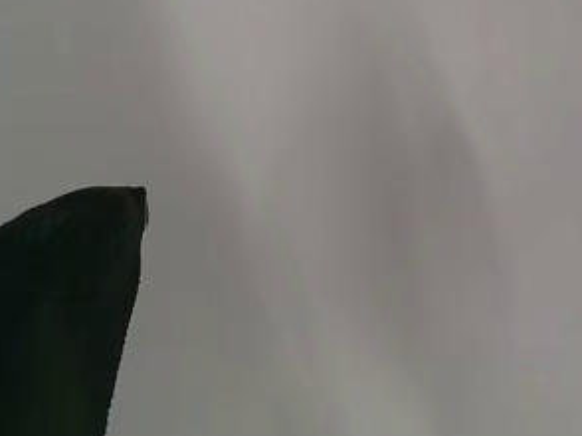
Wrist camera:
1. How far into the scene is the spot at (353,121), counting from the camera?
Approx. 16.9 centimeters.
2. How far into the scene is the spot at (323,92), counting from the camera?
Approx. 17.2 centimeters.
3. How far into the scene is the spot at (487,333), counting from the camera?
Approx. 15.1 centimeters.
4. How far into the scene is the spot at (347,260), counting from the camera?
Approx. 15.7 centimeters.
